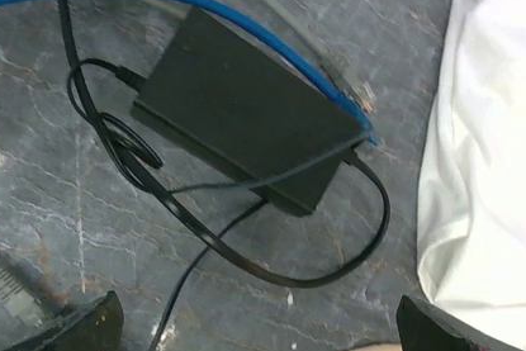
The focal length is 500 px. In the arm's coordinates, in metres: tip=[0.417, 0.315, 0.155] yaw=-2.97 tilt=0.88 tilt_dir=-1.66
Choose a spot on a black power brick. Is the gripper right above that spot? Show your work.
Black power brick: pixel (218, 98)
Spot straight below the gripper: (190, 272)
Gap right in the image: about 0.009 m
Gap up in the image: about 0.088 m
Image right, in the arm's axes = (cos(yaw), sin(yaw)) = (cos(-2.97), sin(-2.97)) = (-0.985, -0.171)
Image up, in the arm's axes = (-sin(yaw), cos(yaw)) = (0.171, -0.985)
Move = gap right * image right + gap up * image up = 0.009 * (-0.985, -0.171) + 0.088 * (0.171, -0.985) = (0.006, -0.088) m
Goal = tip + move = (0.417, 0.315) + (0.006, -0.088) = (0.423, 0.227) m
Length of the move = sqrt(0.006^2 + (-0.088)^2) = 0.088 m
Lined up (within 0.02 m)? 0.088 >= 0.02, so no
